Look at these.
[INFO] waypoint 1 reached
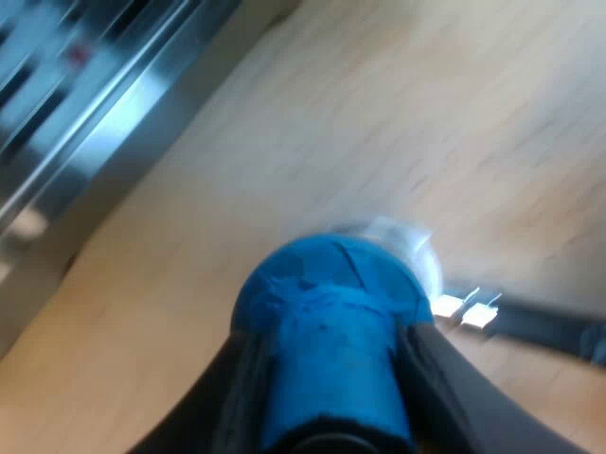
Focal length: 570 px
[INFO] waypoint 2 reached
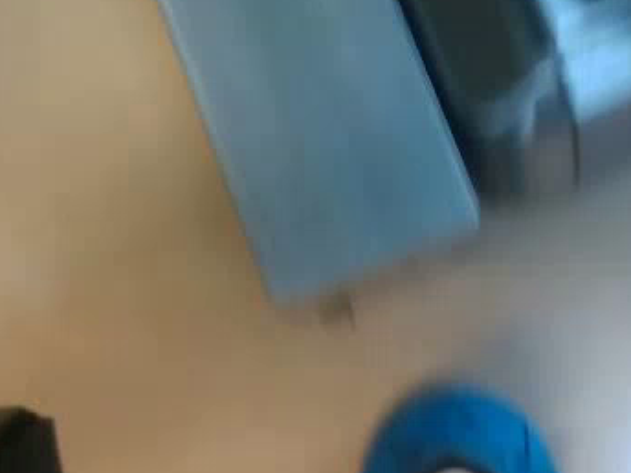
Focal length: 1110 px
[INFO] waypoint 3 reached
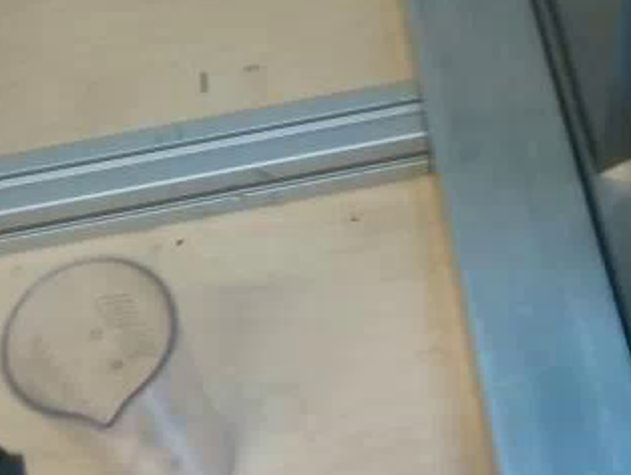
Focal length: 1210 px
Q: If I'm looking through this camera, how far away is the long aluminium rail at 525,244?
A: approximately 43.5 cm
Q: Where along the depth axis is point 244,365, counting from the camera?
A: approximately 48.5 cm
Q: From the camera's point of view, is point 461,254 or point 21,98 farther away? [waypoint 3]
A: point 21,98
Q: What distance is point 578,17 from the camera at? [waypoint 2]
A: approximately 23.8 cm
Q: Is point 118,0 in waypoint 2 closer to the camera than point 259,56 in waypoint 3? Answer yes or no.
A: yes
